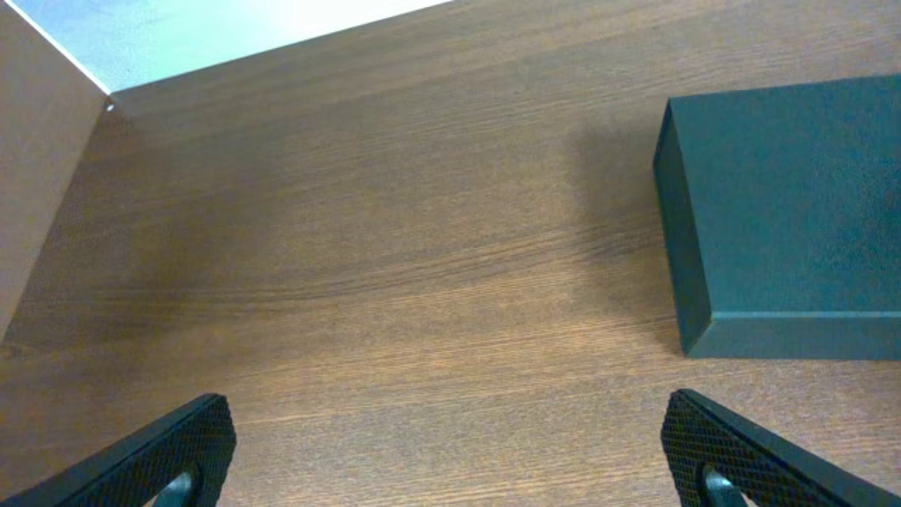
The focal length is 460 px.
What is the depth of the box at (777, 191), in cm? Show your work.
True span ≈ 19.4 cm
Endpoints: (777, 88), (777, 357)
Span in the image = 357 − 88 = 269 px
Distance from the camera = focal length × true span / span in the image = 460 × 19.4 / 269 = 33.2 cm
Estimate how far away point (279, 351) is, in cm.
41.7
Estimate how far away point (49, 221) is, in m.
0.58
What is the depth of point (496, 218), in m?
0.43
